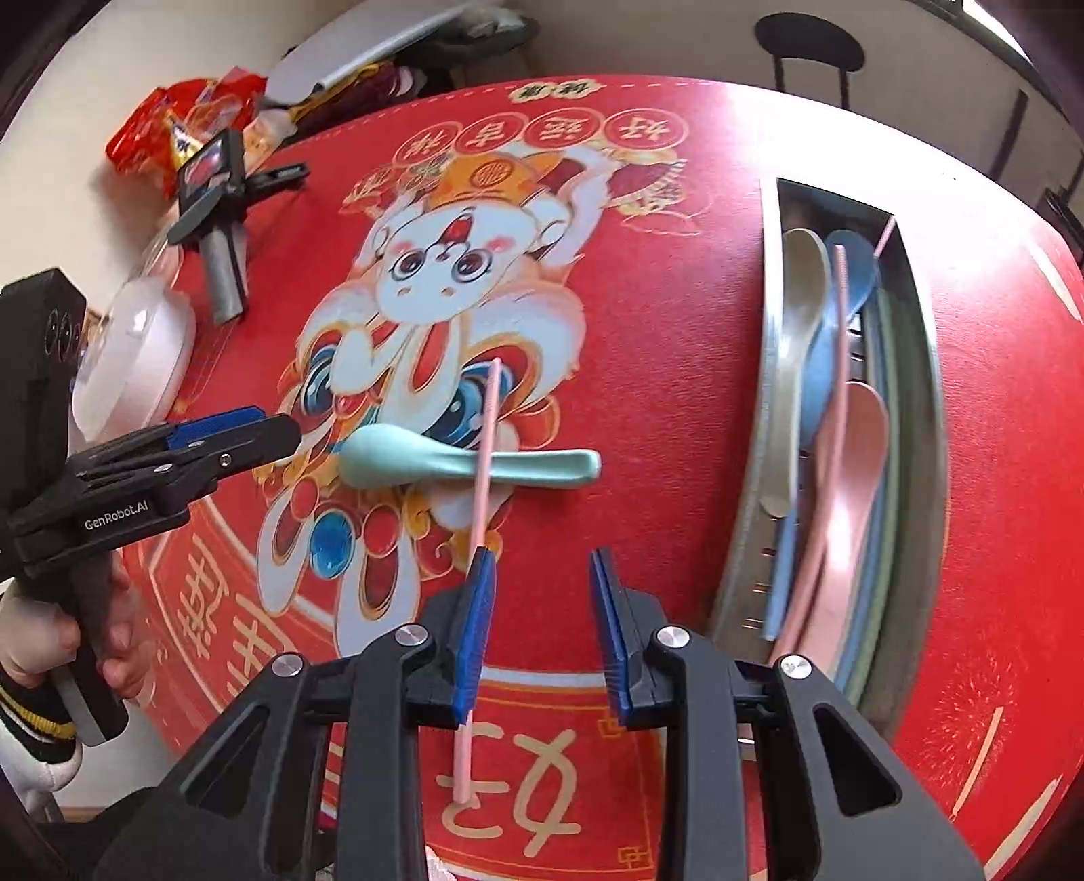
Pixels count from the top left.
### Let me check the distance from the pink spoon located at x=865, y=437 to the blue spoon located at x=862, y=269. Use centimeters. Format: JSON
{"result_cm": 10.6}

